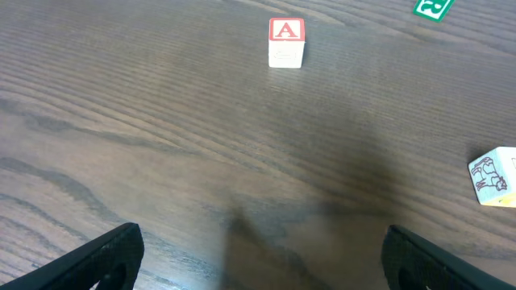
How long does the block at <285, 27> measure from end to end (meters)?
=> 0.041 meters.
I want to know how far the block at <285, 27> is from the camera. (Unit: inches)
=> 8.7 inches.
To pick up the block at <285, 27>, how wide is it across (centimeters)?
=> 2.9 centimeters.
